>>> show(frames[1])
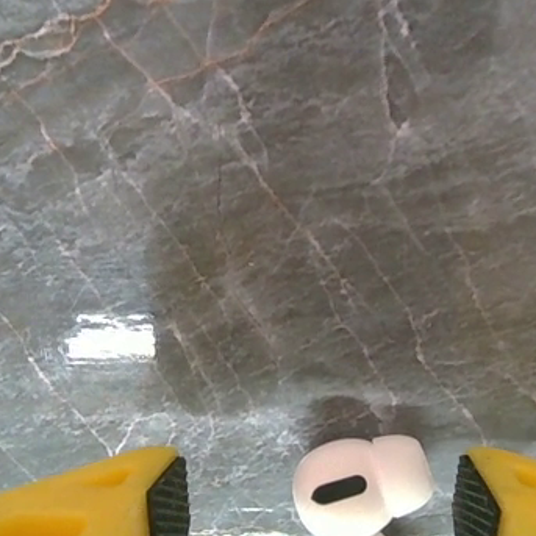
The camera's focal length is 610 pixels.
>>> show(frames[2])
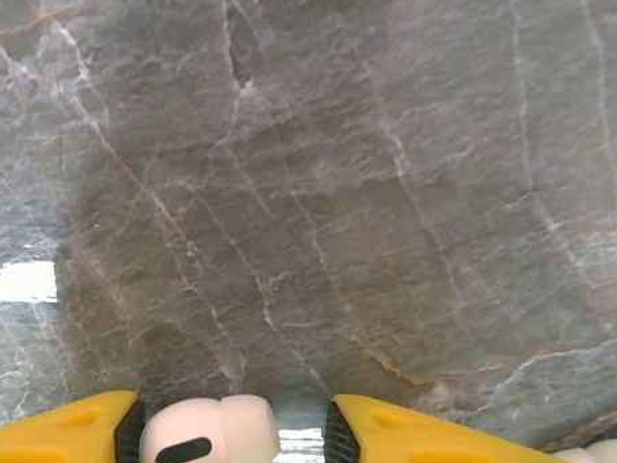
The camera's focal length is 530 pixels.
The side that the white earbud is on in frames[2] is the left.
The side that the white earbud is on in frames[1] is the right.
